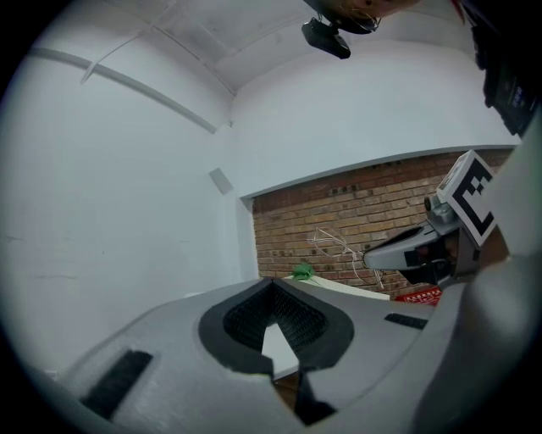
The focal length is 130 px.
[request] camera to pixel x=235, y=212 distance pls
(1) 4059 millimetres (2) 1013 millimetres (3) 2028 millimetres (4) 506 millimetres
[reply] (2)
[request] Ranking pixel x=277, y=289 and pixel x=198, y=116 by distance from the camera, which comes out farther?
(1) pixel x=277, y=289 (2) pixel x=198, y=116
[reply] (2)
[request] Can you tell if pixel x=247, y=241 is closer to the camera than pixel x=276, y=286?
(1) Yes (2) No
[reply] (2)
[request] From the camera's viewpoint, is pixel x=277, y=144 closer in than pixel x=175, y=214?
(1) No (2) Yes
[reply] (1)
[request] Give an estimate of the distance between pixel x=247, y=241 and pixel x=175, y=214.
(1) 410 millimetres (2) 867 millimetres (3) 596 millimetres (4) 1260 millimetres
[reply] (3)
